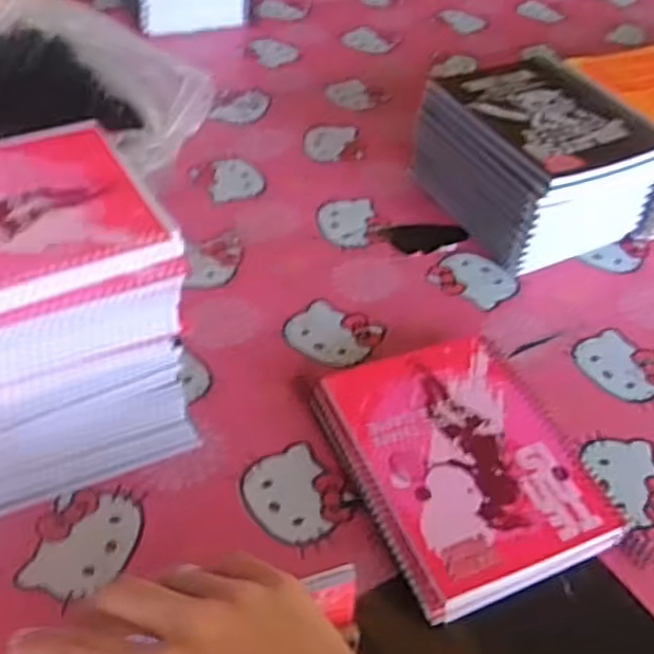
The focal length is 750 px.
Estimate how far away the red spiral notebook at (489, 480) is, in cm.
55.8
